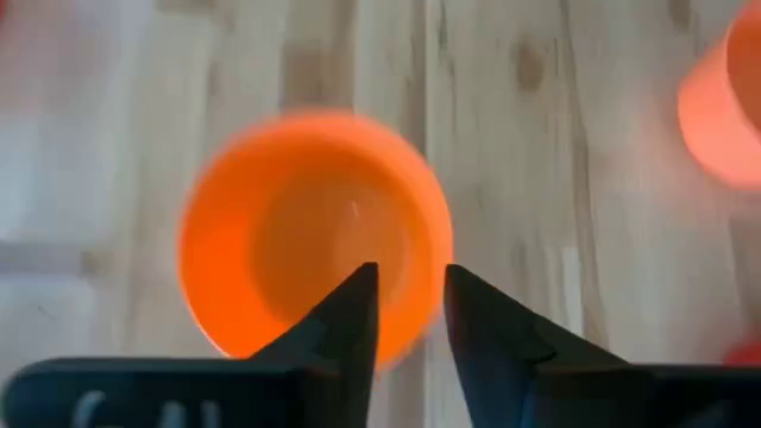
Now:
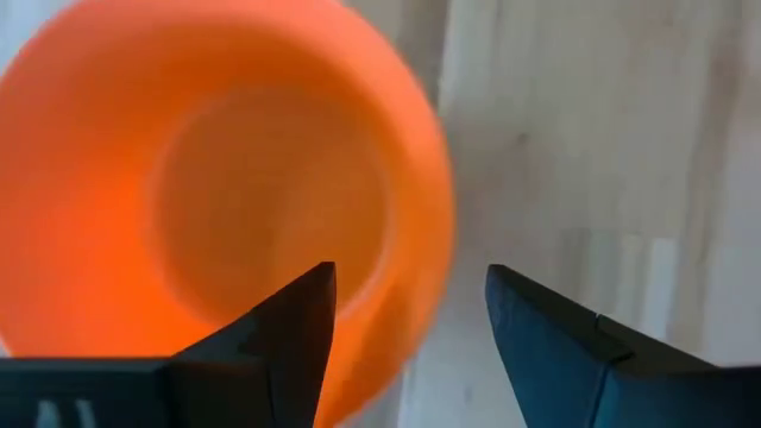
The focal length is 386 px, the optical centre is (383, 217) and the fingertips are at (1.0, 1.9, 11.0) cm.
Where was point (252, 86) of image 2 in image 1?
[317, 170]
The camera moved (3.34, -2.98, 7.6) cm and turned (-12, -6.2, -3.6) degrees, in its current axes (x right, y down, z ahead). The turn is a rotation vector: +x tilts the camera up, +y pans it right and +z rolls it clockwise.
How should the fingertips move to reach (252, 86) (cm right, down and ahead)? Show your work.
Match in image 1: (317, 170)
Lens distortion: small
With the camera's turn undone = (317, 170) rotated by (12, 6.2, 3.6) degrees = (363, 83)
Shift in x = 363 - 252 = 111 px
Pixels from centre = 363 - 383 = -20 px
Depth = (focal length · move right - pixels from centre · move ahead) / shift = (386 · 3.34 - (-20) · 7.6) / 111 = (1289.24 - (-152)) / 111 = 1441.24 / 111 = 13.0 cm
Right of the camera = (x - centre x) · depth / focal length = (252 - 383) · 13.0 / 386 = -4.4 cm
Down from the camera = (y - centre y) · depth / focal length = (86 - 217) · 13.0 / 386 = -4.4 cm
Offset = (right, down, depth) - fingertips = (-4.4, -4.4, 13.0) - (1.0, 1.9, 11.0) = (-5.4, -6.3, 2.0) cm
Would the fingertips close on that exact spot? no
